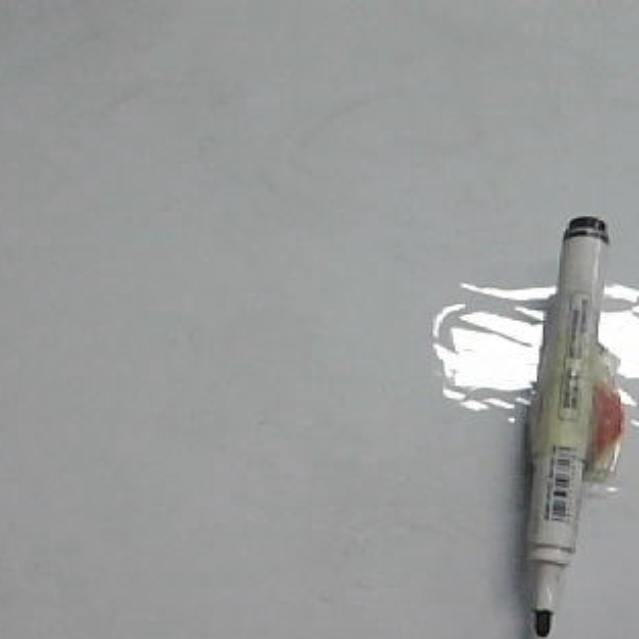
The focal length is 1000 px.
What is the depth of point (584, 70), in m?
0.39
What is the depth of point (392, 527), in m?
0.32
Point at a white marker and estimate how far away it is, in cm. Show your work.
Pixel: (574, 419)
Endpoints: (573, 556), (579, 220)
Apparent size = sqrt((579 - 573)^2 + (556 - 220)^2) = 336 px
Physical size ≈ 10.9 cm
Depth = focal length * physical size / apparent size = 1000 * 10.9 / 336 = 32.4 cm
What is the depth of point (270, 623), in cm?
30.8
